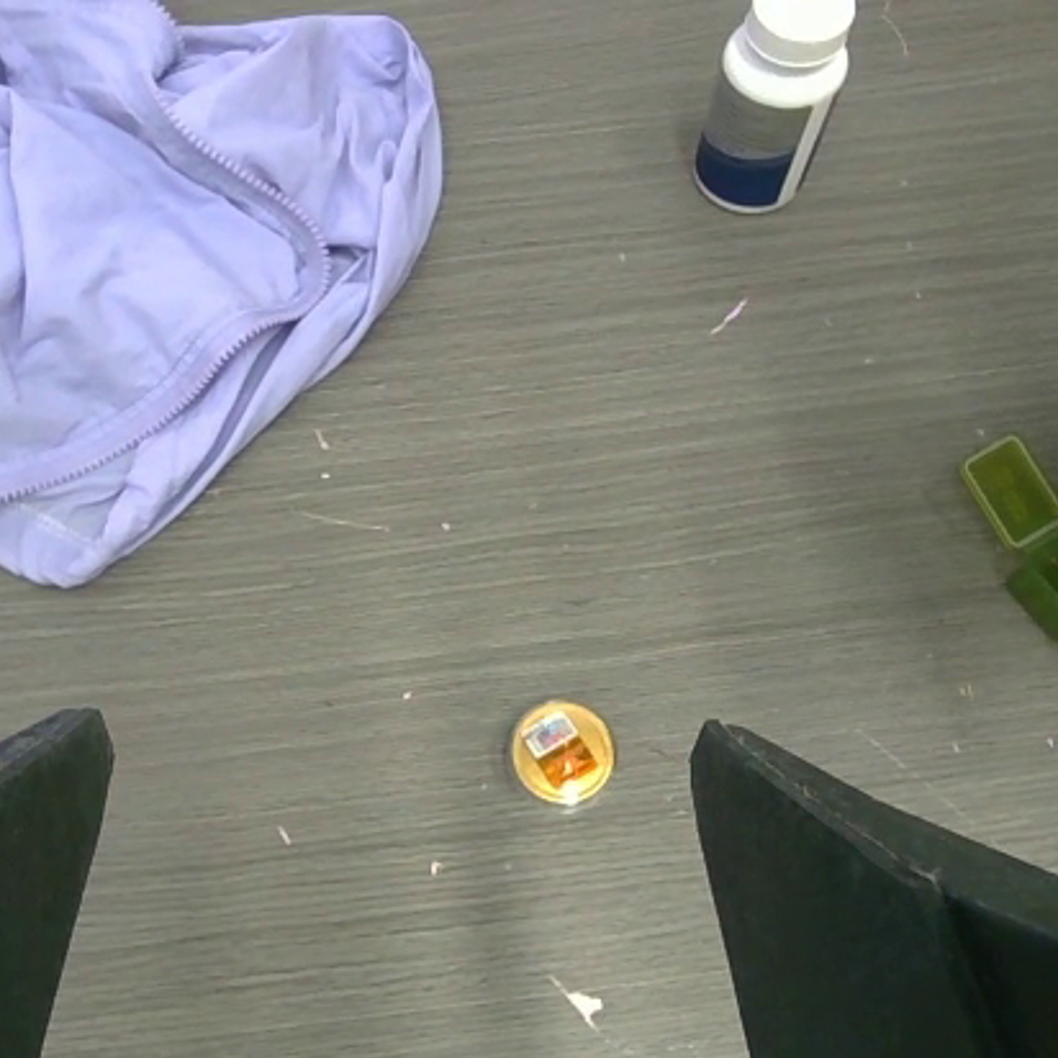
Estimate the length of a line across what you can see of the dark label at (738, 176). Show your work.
True size ≈ 3.9 cm
Edge pixels: (697, 168), (785, 187)
Size in pixels = √((785 - 697)² + (187 - 168)²) = 90 px
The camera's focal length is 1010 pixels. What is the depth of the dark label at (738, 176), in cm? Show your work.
Depth = focal length × true size / size in pixels = 1010 × 3.9 / 90 = 43.8 cm
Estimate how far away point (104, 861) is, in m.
0.370
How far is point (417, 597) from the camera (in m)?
0.399
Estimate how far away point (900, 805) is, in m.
0.361
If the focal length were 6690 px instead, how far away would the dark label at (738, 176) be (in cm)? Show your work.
Depth = focal length × true size / size in pixels = 6690 × 3.9 / 90 = 289.9 cm
